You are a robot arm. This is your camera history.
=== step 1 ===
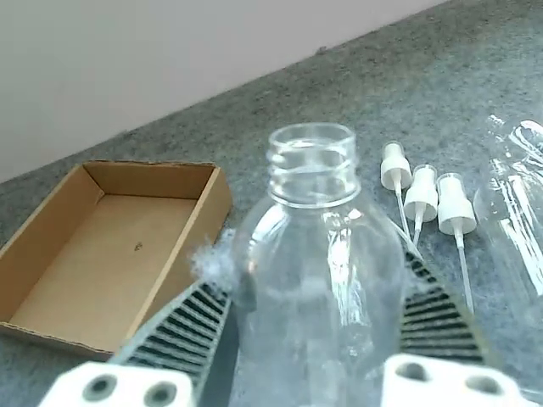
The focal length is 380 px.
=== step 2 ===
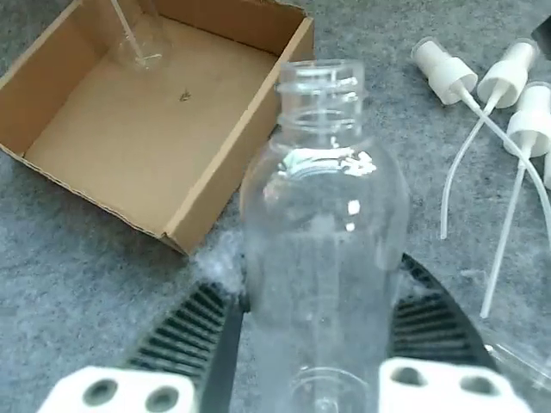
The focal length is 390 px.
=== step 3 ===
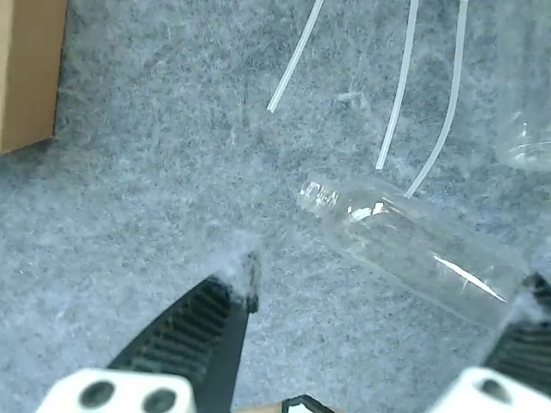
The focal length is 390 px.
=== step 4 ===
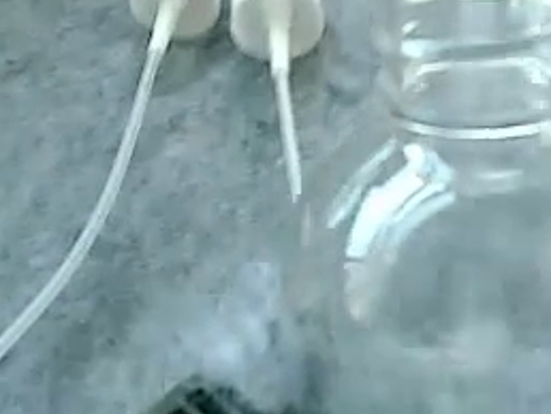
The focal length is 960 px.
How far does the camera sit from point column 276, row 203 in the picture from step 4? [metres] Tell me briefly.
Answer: It's 0.220 m away.
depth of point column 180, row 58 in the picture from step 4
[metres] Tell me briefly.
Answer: Roughly 0.252 m.
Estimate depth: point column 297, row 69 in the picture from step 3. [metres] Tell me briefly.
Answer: That's 0.181 m.
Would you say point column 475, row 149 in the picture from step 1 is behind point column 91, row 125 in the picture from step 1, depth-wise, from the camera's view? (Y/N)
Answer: N.
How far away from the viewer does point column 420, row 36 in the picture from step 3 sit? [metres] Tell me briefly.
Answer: Roughly 0.175 m.
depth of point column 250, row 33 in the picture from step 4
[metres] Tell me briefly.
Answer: 0.235 m from the camera.
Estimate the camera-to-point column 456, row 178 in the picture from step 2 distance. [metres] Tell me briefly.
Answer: That's 0.223 m.
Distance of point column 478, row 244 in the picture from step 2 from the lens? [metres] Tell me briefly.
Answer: Point column 478, row 244 in the picture from step 2 sits about 0.207 m away.
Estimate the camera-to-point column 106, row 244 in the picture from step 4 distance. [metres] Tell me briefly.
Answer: It's about 0.224 m away.
